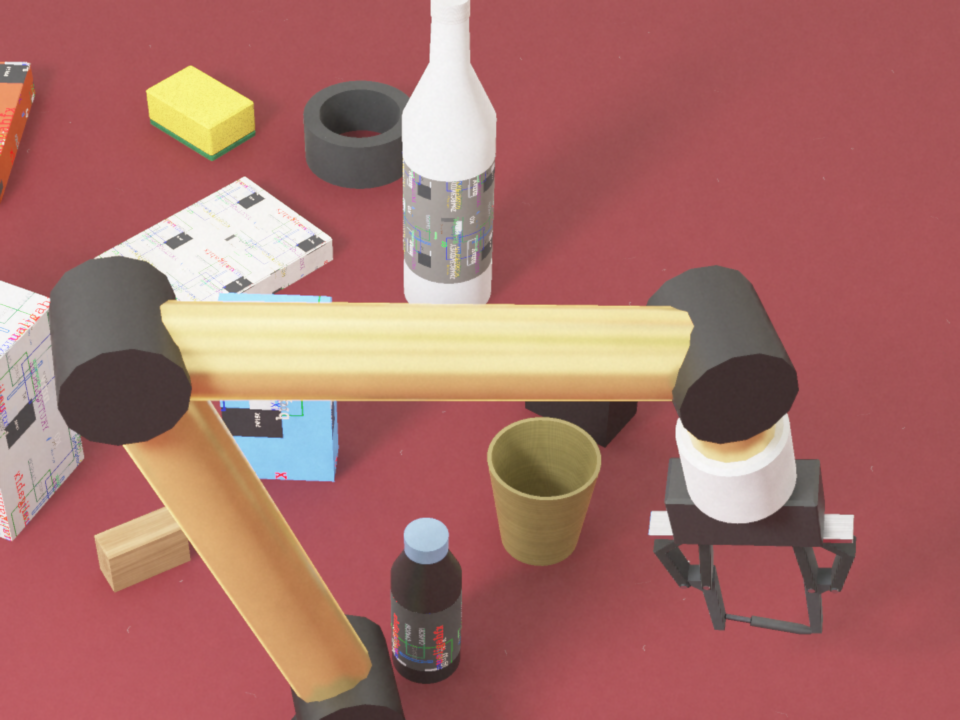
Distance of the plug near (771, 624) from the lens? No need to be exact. 1.3 metres
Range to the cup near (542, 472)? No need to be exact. 1.5 metres
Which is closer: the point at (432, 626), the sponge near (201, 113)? the point at (432, 626)
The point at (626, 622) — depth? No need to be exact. 1.4 metres
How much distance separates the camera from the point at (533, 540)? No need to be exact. 1.4 metres
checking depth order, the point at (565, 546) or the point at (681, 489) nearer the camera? the point at (681, 489)
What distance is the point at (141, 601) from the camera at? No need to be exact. 1.4 metres
